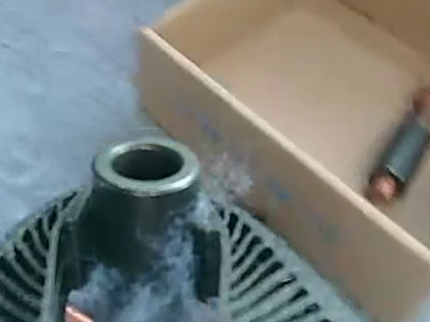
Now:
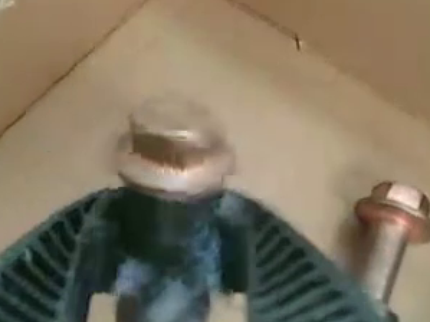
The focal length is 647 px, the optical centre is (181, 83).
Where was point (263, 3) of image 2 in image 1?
[370, 5]
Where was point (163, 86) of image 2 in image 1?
[311, 38]
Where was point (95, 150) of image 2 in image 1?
[274, 59]
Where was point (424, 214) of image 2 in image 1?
out of view
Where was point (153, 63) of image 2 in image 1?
[306, 27]
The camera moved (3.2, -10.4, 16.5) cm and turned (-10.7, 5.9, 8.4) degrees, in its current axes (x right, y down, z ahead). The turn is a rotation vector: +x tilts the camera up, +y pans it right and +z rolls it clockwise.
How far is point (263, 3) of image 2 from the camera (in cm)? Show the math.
Match in image 1: (370, 5)
Lens distortion: small
Corrected for the turn = (370, 5) rotated by (10.7, -5.9, -8.4) degrees = (284, -141)
Parallax in y = -141 - 3 = -144 px
Pixels from centre = -141 - 83 = -224 px
Depth = (focal length * move down - pixels from centre * move ahead) / parallax = (647 * (-10.4) - (-224) * 16.5) / (-144) = (-6728.8 - (-3696)) / (-144) = -3032.8 / (-144) = 21.1 cm
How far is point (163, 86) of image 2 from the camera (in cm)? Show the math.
Match in image 1: (311, 38)
Lens distortion: small
Corrected for the turn = (311, 38) rotated by (10.7, -5.9, -8.4) degrees = (229, -99)
Parallax in y = -99 - 86 = -185 px
Pixels from centre = -99 - 83 = -182 px
Depth = (focal length * move down - pixels from centre * move ahead) / parallax = (647 * (-10.4) - (-182) * 16.5) / (-185) = (-6728.8 - (-3003)) / (-185) = -3725.8 / (-185) = 20.1 cm
